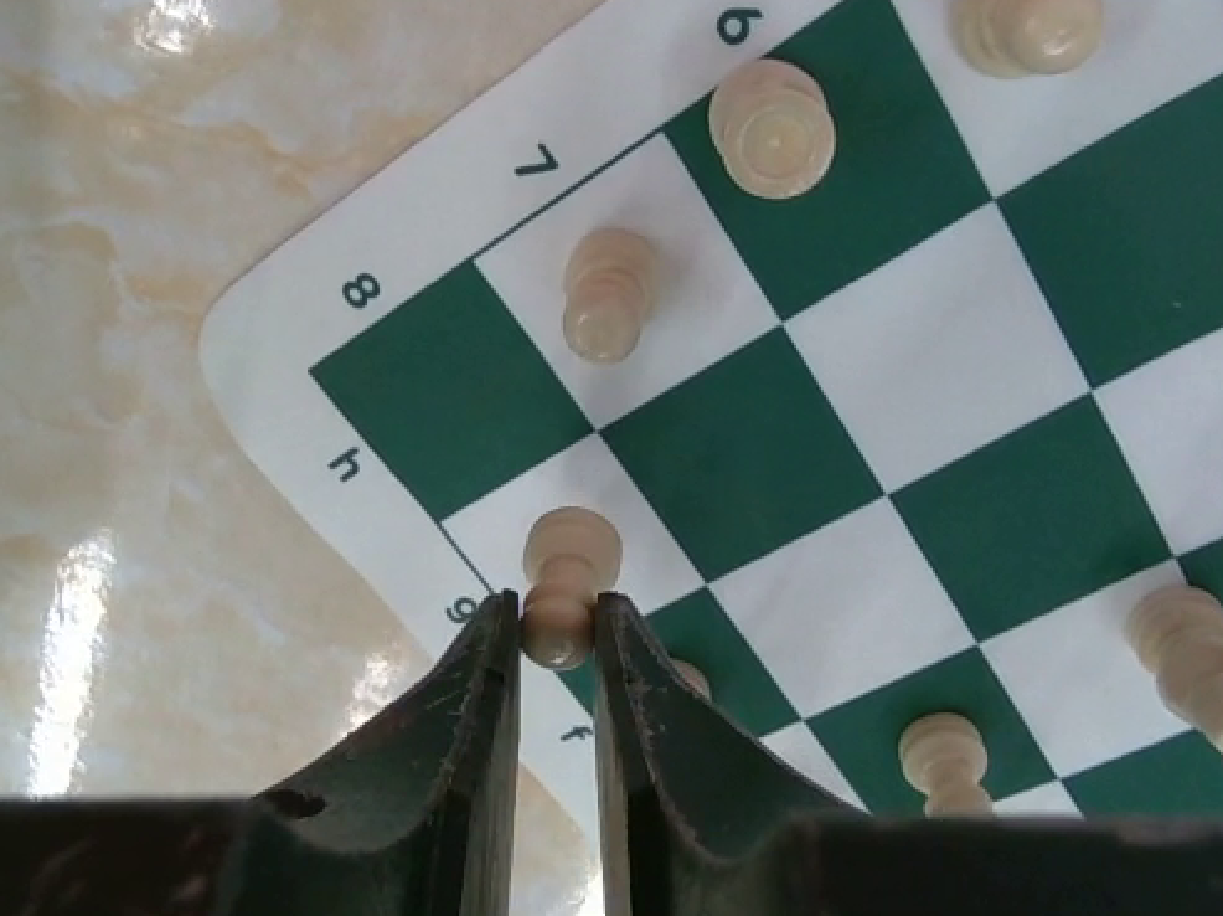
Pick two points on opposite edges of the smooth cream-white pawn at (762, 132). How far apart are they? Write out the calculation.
True size ≈ 1.4 cm
Opposite edges: (718, 147), (826, 111)
Size in pixels = √((826 − 718)² + (147 − 111)²) = 114 px
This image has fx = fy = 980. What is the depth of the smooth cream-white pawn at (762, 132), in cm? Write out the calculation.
Distance from the camera = focal length × true size / size in pixels = 980 × 1.4 / 114 = 12.0 cm
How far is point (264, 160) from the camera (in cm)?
16.0
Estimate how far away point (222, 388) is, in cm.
17.8
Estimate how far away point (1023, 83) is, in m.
0.141
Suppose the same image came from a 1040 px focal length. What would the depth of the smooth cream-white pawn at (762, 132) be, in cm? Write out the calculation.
Distance from the camera = focal length × true size / size in pixels = 1040 × 1.4 / 114 = 12.8 cm
